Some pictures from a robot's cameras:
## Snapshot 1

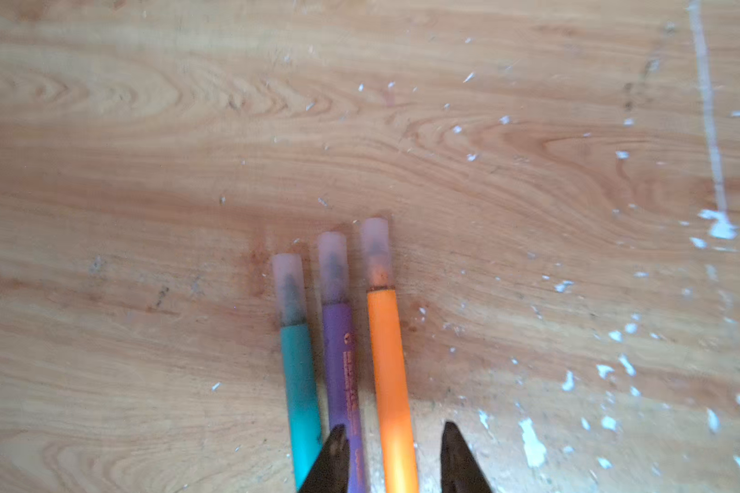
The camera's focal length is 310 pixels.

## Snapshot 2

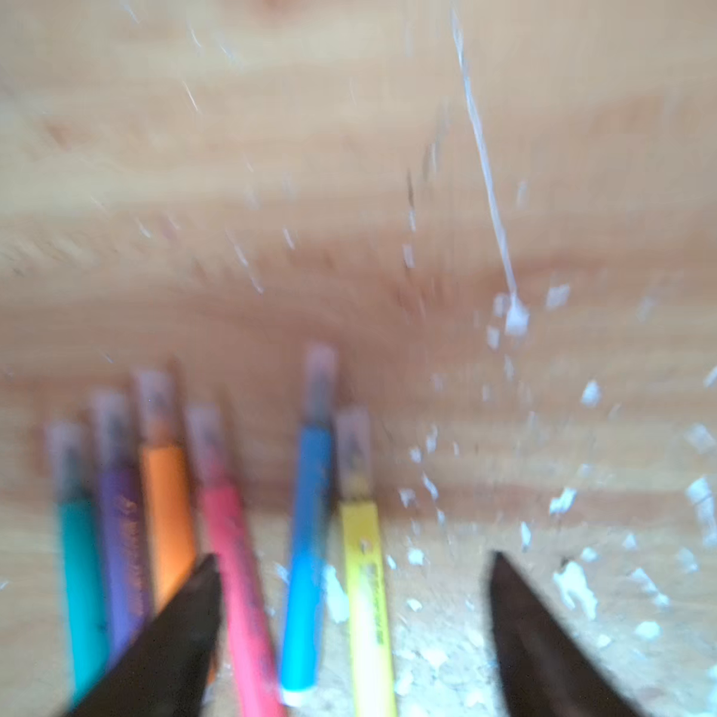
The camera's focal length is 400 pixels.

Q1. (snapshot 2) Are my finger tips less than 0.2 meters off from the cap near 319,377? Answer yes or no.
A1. Yes

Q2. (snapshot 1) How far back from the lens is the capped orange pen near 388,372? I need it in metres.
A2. It's roughly 0.15 meters from the lens.

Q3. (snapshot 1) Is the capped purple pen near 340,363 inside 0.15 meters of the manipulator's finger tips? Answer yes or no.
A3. Yes

